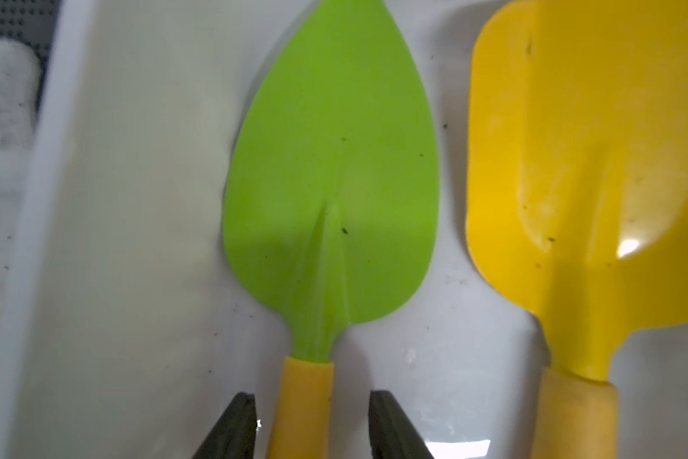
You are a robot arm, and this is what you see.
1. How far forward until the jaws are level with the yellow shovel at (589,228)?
About 0.6 in.
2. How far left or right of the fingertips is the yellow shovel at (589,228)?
Right: 3.3 in.
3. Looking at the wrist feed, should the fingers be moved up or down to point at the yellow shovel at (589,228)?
Up.
